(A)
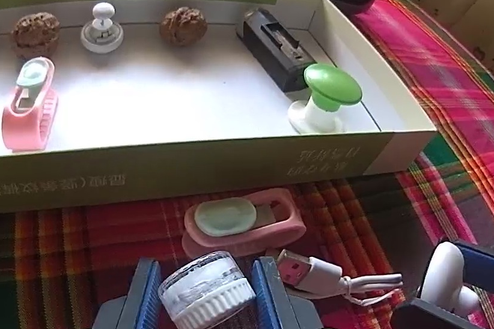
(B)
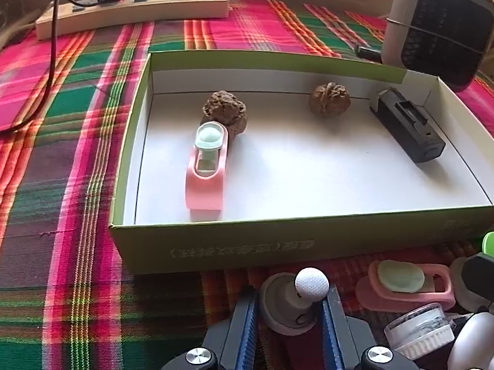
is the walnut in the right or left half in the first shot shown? left
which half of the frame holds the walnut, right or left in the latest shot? right
